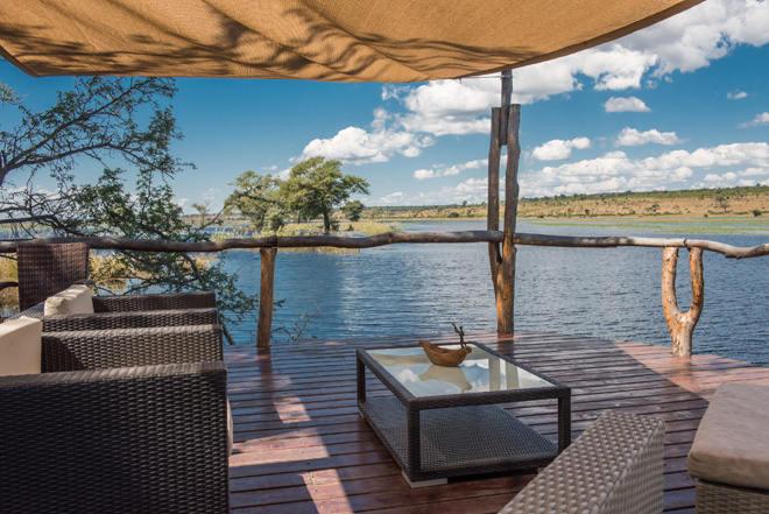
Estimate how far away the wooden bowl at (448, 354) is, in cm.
292.4
